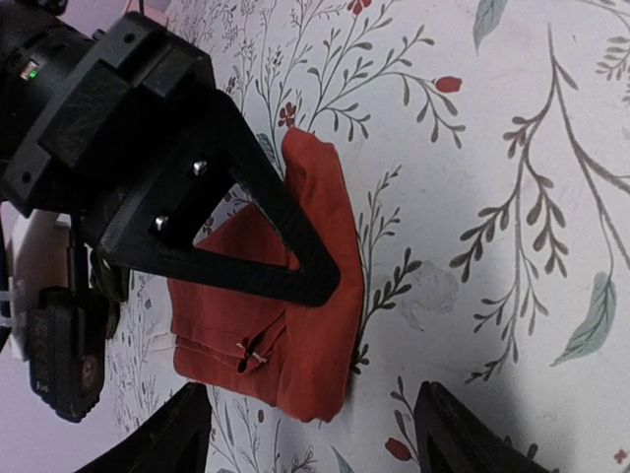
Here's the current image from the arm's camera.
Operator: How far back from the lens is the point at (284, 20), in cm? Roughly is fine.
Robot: 19 cm
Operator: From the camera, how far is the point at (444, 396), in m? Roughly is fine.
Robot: 0.08 m
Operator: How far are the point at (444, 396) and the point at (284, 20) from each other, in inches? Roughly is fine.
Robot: 9 in
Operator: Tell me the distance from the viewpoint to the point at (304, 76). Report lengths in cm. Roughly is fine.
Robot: 17 cm
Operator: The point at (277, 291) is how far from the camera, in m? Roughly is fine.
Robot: 0.11 m
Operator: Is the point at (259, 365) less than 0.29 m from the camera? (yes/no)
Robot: yes
